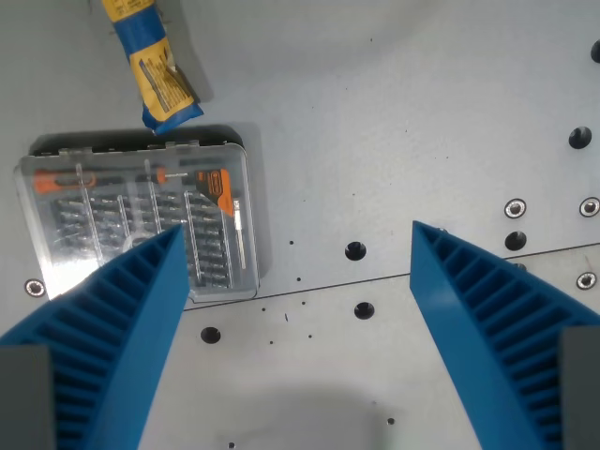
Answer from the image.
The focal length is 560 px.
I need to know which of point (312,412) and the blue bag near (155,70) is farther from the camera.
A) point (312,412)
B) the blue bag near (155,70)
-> A) point (312,412)
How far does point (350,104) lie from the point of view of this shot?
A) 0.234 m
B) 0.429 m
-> B) 0.429 m
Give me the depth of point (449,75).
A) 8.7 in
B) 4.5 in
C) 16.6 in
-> C) 16.6 in
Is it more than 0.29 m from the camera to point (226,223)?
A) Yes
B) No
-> A) Yes
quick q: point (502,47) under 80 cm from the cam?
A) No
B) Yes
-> B) Yes
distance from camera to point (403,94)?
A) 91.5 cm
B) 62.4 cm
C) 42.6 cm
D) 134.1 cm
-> C) 42.6 cm
